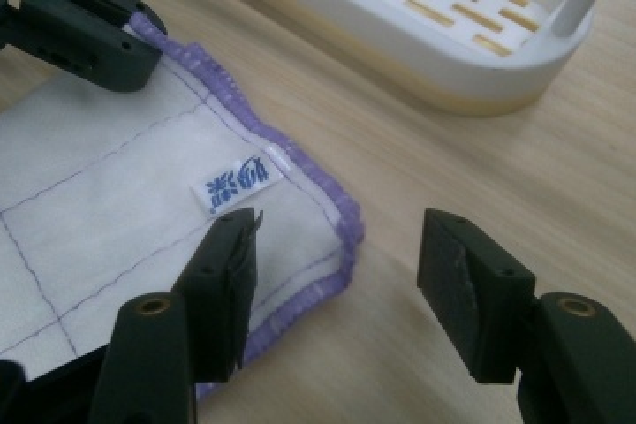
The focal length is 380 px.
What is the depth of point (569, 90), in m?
0.147
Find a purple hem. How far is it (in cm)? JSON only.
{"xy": [189, 55], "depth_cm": 14.0}
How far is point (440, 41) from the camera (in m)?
0.129
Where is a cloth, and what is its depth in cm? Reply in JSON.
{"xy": [82, 191], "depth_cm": 13.2}
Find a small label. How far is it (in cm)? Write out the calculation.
Pixel: (253, 174)
Opposite edges: (202, 202), (271, 163)
Size in pixels = √((271 - 202)² + (202 - 163)²) = 79 px
True size ≈ 2.5 cm
Distance = focal length · true size / size in pixels = 380 · 2.5 / 79 = 12.0 cm
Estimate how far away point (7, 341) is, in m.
0.122
